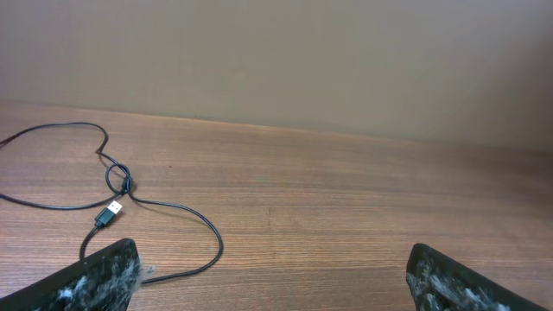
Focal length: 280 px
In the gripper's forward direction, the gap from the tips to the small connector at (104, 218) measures 17.8 cm.
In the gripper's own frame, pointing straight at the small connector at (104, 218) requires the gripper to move down.
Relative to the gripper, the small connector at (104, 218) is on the left.
